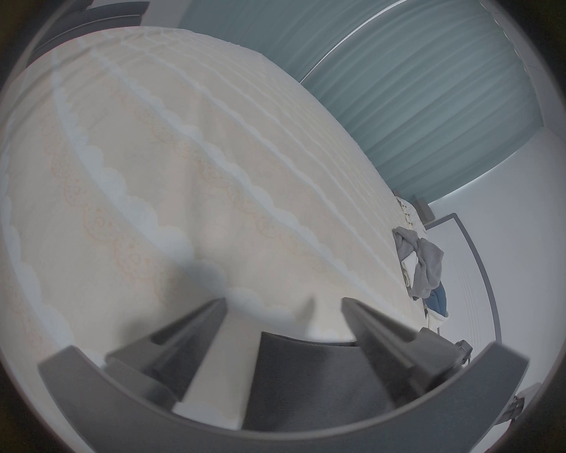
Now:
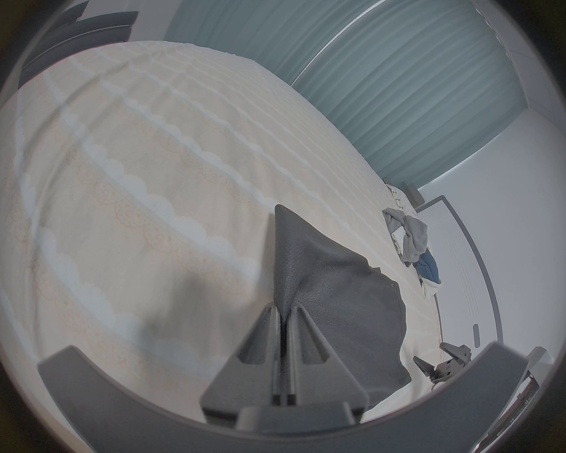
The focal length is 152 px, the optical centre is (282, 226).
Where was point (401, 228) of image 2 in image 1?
[413, 254]
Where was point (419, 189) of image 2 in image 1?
[430, 204]
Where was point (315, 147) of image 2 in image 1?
[311, 143]
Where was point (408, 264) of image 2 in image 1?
[416, 298]
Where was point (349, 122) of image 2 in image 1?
[360, 127]
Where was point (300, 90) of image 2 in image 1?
[309, 88]
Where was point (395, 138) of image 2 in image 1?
[408, 148]
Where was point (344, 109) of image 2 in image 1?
[356, 113]
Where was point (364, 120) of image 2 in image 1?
[376, 126]
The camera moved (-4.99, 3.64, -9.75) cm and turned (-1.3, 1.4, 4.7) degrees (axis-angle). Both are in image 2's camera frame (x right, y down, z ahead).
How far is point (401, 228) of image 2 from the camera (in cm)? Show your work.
Match in image 1: (413, 254)
Lens distortion: too large to triangulate
Depth by eye: about 46.0 cm
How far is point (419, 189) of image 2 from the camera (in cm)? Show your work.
Match in image 1: (430, 204)
Lens distortion: too large to triangulate
Depth by eye: about 133.8 cm
